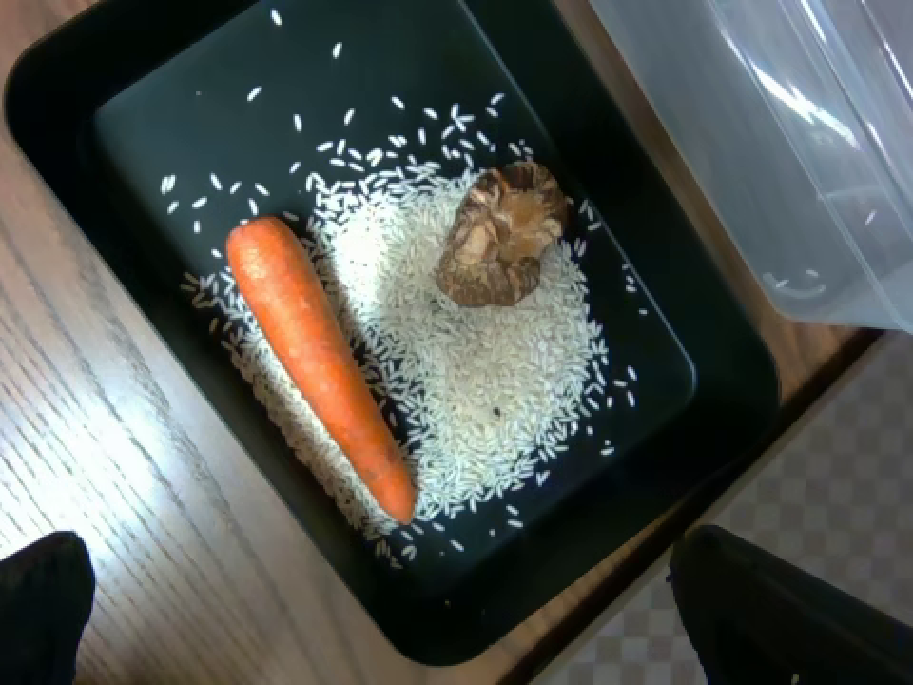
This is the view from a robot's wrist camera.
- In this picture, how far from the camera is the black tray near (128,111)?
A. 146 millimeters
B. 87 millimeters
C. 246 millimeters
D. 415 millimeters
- C
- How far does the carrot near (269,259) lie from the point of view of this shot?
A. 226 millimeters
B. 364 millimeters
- A
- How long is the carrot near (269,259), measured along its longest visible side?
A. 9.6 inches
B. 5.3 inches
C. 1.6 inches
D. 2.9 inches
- B
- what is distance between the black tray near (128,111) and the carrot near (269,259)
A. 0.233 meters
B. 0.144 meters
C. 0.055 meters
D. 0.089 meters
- D
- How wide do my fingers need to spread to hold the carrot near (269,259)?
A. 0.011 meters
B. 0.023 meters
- B
